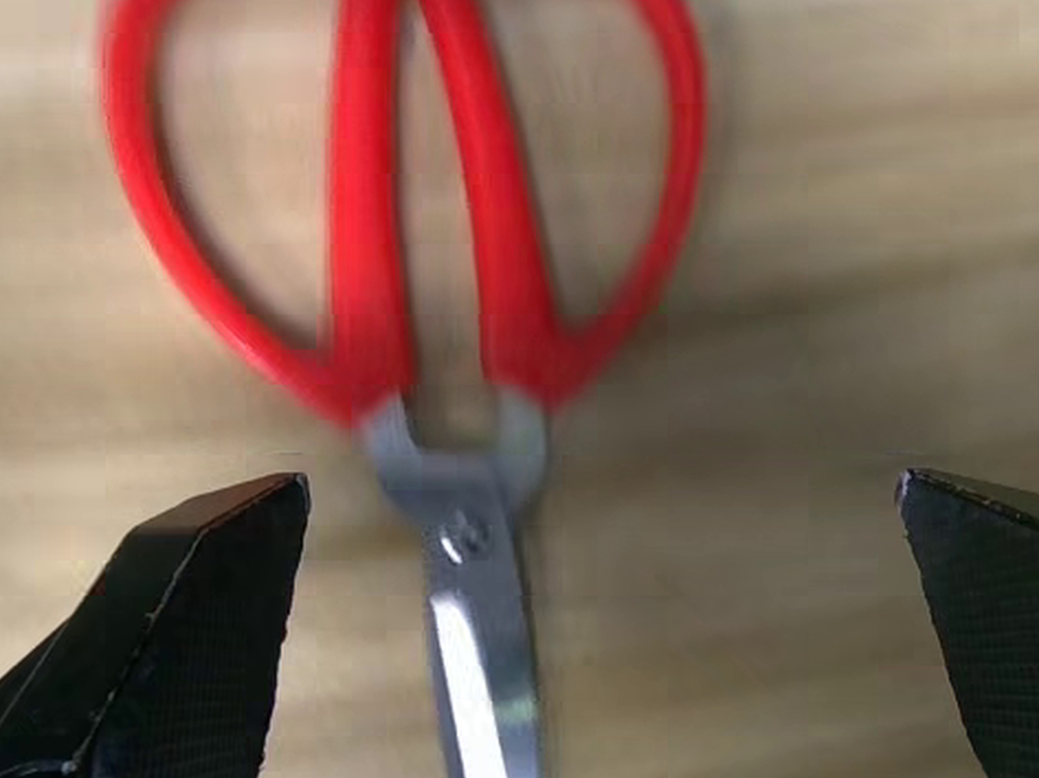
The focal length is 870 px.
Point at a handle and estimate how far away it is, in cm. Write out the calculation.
Position in the image: (539, 354)
Endpoints: (462, 159), (704, 116)
Apparent size = √((704 - 462)² + (159 - 116)²) = 246 px
Actual size ≈ 4.0 cm
Distance from the camera = focal length · actual size / apparent size = 870 · 4.0 / 246 = 14.1 cm
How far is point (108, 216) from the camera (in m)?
0.134
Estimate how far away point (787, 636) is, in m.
0.136
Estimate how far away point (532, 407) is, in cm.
13.6
